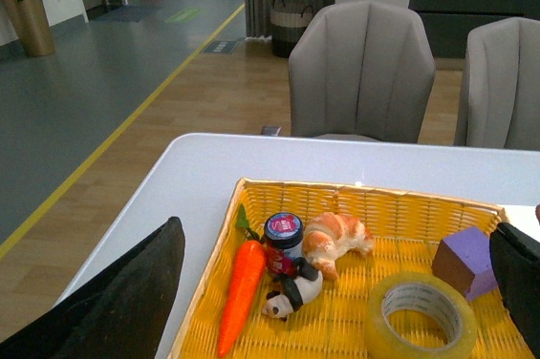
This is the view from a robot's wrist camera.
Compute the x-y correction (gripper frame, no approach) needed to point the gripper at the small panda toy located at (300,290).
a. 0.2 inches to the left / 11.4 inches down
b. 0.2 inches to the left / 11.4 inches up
a

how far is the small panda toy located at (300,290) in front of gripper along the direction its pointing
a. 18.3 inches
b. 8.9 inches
b

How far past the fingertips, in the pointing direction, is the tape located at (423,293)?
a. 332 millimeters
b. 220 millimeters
b

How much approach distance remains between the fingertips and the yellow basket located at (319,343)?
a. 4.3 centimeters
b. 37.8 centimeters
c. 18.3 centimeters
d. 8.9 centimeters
c

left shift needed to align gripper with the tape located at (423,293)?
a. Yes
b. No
b

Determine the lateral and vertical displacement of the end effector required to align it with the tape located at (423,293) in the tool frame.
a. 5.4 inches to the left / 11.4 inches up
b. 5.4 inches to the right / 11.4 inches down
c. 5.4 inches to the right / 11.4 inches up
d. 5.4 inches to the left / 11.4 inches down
b

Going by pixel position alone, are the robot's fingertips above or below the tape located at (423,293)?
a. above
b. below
a

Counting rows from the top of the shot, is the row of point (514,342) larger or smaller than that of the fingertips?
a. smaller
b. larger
b

